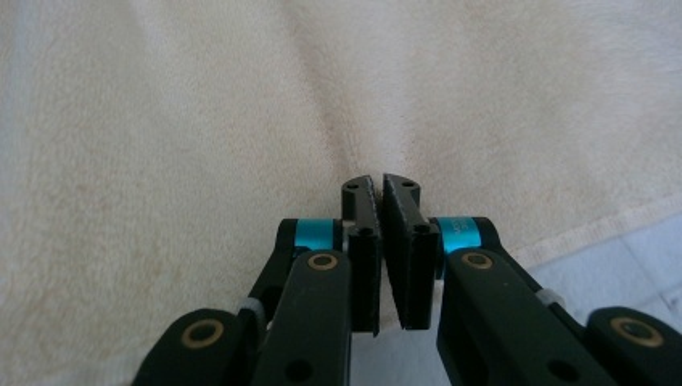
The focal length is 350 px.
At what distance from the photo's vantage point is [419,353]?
0.380ft

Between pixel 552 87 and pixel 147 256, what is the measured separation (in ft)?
0.688

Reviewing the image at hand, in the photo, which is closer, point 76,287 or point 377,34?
point 76,287

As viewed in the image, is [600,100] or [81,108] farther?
[600,100]

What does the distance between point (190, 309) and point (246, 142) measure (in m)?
0.074

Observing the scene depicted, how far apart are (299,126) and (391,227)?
0.082 meters

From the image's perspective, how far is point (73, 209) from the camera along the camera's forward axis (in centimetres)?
13.8

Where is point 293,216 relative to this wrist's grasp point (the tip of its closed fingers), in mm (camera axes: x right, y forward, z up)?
(-28, 31, -1)

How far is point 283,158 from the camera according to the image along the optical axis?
0.157 metres

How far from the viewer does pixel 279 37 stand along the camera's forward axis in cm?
17.3

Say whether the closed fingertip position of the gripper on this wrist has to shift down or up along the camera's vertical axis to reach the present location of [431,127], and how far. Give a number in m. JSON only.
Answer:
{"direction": "up", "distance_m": 0.040}

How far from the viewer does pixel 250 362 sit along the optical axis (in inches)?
2.39

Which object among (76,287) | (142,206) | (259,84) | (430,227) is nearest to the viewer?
(430,227)

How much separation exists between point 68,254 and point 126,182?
35 millimetres

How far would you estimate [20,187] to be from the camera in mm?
125

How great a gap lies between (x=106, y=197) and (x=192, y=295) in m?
0.058

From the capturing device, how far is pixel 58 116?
5.73 inches

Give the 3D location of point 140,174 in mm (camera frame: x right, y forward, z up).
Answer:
(-83, 145, 8)

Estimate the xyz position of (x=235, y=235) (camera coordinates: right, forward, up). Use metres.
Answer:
(-0.041, 0.137, -0.016)

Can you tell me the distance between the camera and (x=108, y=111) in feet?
0.496

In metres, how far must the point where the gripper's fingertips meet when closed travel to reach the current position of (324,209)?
0.038

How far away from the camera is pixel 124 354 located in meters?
0.123

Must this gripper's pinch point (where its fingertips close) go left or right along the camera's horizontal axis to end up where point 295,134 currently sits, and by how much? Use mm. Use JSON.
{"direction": "left", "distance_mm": 30}

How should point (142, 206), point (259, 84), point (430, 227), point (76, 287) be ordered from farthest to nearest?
point (259, 84) > point (142, 206) > point (76, 287) > point (430, 227)

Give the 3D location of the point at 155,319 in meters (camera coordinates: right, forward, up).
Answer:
(-0.066, 0.125, -0.045)

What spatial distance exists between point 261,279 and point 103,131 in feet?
0.391

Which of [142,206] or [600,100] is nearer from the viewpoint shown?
[142,206]
